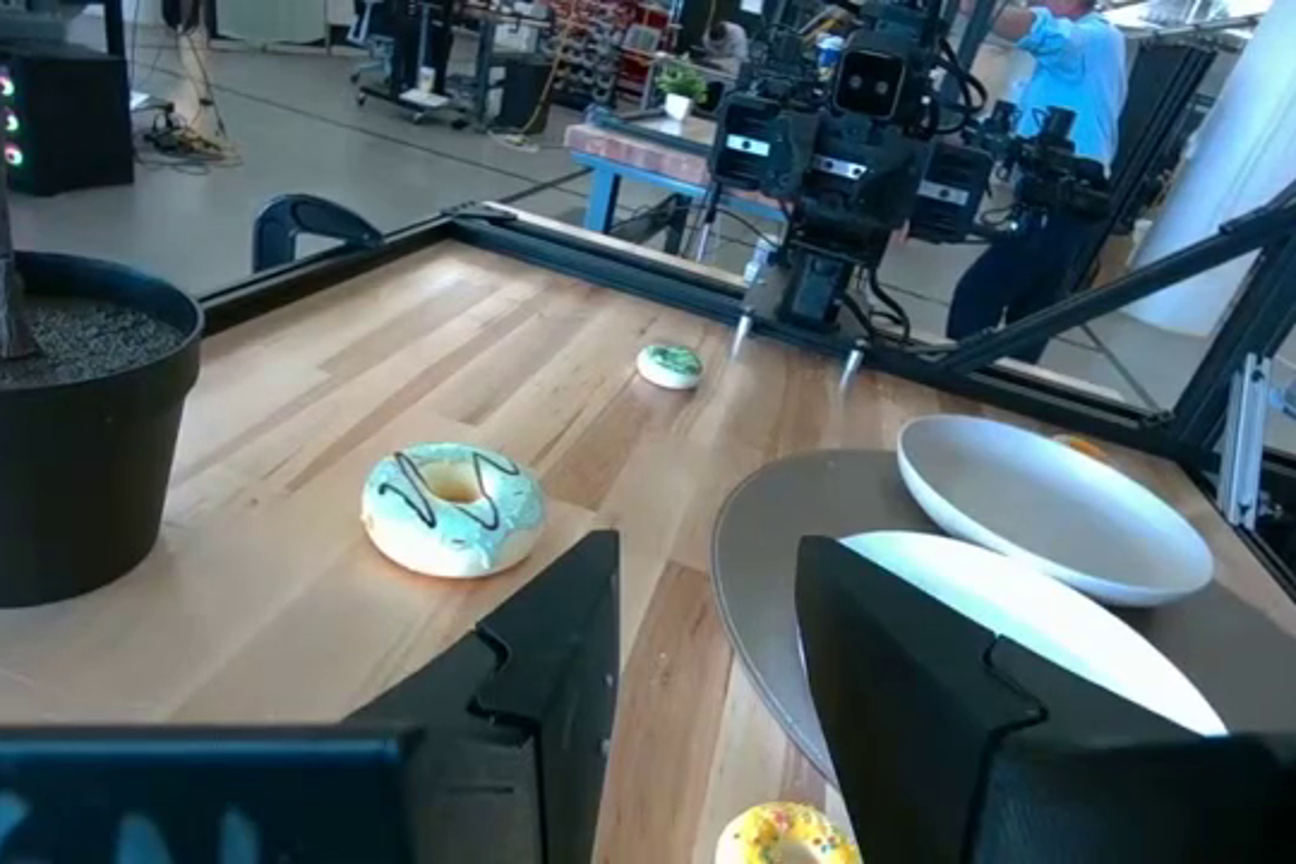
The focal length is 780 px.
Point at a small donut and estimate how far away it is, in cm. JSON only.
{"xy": [452, 507], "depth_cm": 34.6}
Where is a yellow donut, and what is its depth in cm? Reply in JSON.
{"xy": [769, 826], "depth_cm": 24.9}
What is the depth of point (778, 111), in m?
0.55
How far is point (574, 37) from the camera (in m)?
4.79
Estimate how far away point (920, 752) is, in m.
0.07
